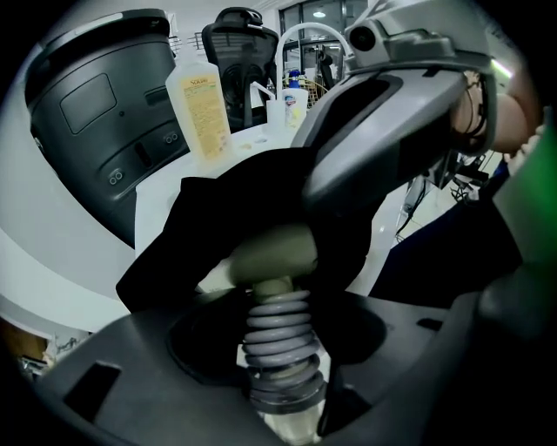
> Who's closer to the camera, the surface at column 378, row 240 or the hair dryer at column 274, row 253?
hair dryer at column 274, row 253
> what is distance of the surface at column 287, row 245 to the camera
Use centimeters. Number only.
7.7
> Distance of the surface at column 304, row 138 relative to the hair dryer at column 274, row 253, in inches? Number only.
2.7
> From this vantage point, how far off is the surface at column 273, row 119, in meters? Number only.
0.354
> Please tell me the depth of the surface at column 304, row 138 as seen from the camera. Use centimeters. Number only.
6.6
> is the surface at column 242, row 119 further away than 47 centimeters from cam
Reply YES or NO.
YES
